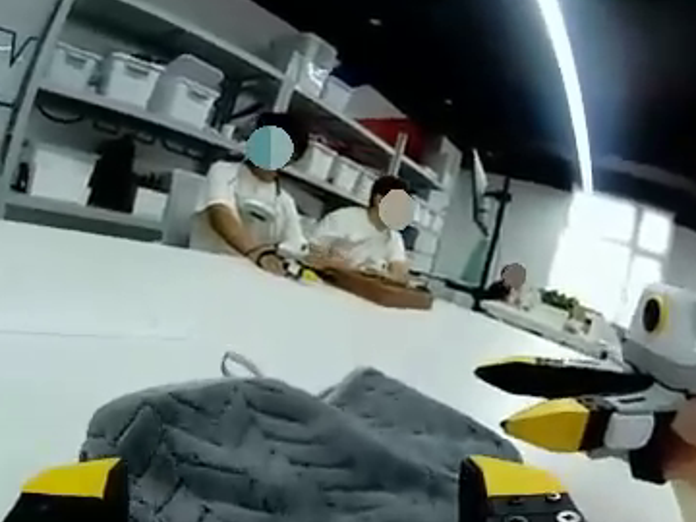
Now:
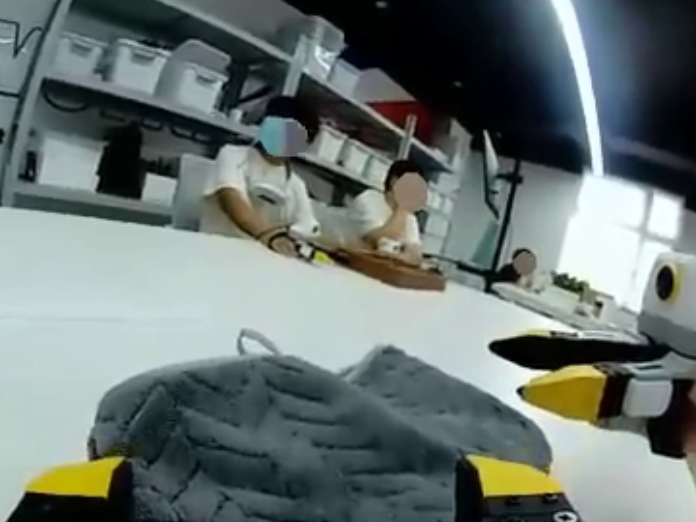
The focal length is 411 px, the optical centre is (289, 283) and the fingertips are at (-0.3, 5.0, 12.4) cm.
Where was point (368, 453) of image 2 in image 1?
[342, 471]
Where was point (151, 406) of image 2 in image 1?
[139, 424]
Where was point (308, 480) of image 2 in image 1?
[284, 496]
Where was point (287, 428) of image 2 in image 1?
[265, 446]
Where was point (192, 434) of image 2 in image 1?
[176, 451]
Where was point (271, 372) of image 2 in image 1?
[252, 393]
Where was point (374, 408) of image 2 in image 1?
[349, 430]
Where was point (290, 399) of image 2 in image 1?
[270, 419]
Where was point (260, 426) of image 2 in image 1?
[240, 444]
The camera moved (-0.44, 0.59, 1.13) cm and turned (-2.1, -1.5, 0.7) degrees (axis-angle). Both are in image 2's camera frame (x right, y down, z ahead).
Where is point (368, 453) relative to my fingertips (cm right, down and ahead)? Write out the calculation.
Match in image 1: (342, 471)
Lens distortion: too large to triangulate
Depth by eye ~ 16.6 cm
Right of the camera ~ 3.4 cm
Down from the camera ~ 7.4 cm
From the fingertips = (right, down, depth) - fingertips = (3.4, 7.4, 16.6) - (-0.3, 5.0, 12.4) = (3.7, 2.4, 4.2) cm
Between the fingers? no
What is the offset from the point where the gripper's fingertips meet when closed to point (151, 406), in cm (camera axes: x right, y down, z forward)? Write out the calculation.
Match in image 1: (139, 424)
Lens distortion: too large to triangulate
Depth by eye ~ 15.0 cm
Right of the camera ~ -5.4 cm
Down from the camera ~ 4.9 cm
From the fingertips = (right, down, depth) - fingertips = (-5.4, 4.9, 15.0) - (-0.3, 5.0, 12.4) = (-5.1, -0.1, 2.6) cm
Between the fingers? no
